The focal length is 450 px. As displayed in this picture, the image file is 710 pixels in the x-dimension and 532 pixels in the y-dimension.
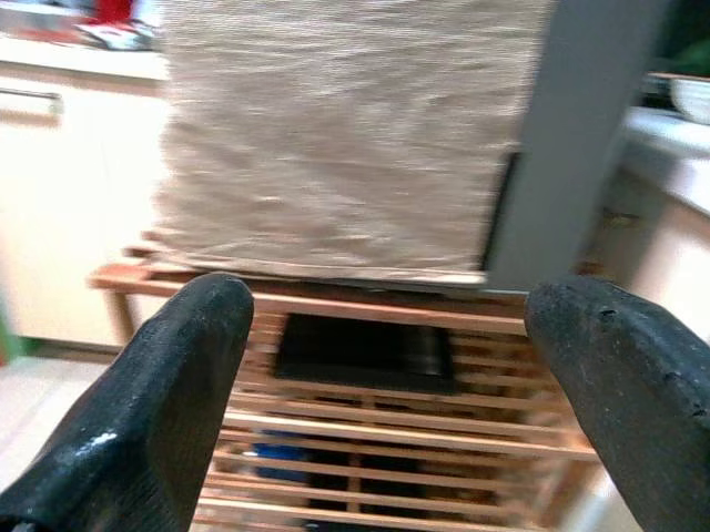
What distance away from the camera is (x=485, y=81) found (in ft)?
1.15

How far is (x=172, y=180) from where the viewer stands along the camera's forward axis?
0.40m

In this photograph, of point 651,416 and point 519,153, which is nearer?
point 651,416

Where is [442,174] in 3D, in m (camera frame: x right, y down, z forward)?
(0.075, -0.074, 0.386)

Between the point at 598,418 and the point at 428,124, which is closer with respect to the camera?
the point at 598,418

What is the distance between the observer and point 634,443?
0.07 metres

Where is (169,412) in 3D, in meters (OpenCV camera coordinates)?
(-0.025, 0.021, 0.062)

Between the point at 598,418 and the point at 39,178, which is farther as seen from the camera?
the point at 39,178

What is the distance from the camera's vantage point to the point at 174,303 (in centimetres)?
8.0

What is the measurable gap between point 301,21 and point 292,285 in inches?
9.14

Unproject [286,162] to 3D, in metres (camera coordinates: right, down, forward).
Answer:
(-0.058, -0.083, 0.382)

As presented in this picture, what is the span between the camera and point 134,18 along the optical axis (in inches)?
36.13

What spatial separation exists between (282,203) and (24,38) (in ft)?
2.61

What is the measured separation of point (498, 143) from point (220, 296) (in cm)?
33.9

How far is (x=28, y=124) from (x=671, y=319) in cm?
108.0

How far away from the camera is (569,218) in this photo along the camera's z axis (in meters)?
0.41

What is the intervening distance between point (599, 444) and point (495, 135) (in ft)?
1.08

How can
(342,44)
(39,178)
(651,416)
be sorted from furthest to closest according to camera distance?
(39,178) > (342,44) > (651,416)

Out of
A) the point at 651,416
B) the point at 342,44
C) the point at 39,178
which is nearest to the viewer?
the point at 651,416

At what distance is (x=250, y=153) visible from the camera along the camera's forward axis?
0.38 metres

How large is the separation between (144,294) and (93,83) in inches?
23.41

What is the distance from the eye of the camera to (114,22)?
932 mm

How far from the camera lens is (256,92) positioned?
1.175ft
